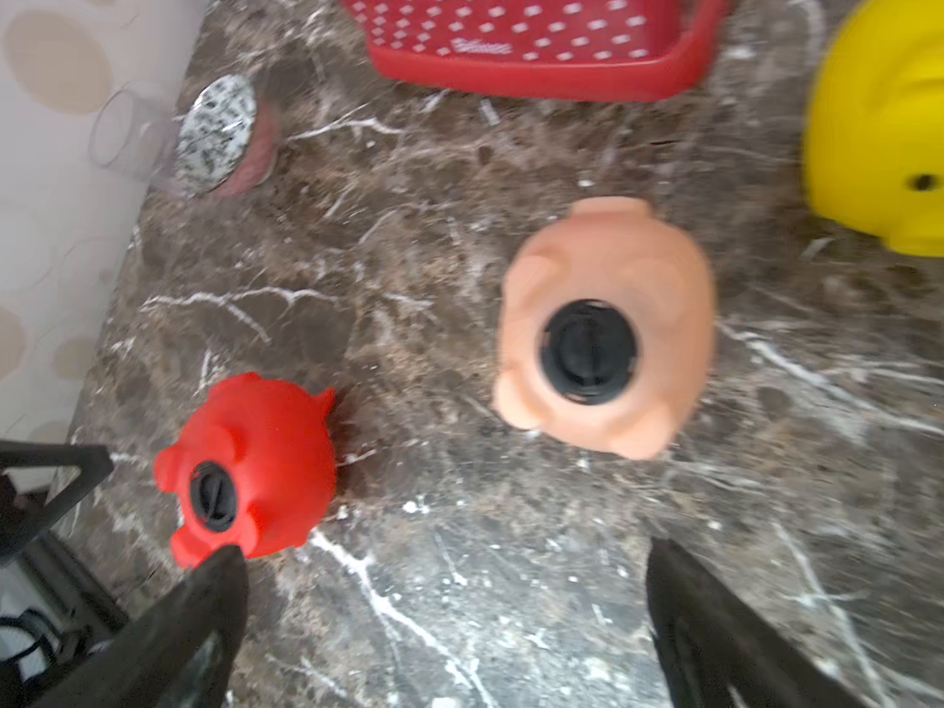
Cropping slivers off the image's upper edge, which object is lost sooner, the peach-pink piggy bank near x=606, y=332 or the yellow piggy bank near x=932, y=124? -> The yellow piggy bank.
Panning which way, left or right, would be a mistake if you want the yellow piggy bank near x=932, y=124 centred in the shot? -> Left.
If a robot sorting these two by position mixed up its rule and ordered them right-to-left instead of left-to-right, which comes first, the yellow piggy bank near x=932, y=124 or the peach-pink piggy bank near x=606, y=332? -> The yellow piggy bank.
